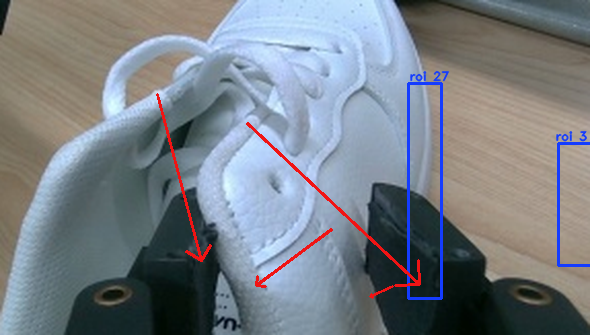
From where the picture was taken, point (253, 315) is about 7.6 centimeters away.
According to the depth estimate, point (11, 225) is 21.6 centimeters from the camera.
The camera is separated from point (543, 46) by 24.0 centimeters.
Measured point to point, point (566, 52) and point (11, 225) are 29.3 centimeters apart.
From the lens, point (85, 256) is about 9.9 centimeters away.
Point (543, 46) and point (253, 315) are 22.8 centimeters apart.
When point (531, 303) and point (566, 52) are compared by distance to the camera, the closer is point (531, 303).
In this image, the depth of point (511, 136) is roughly 21.1 centimeters.
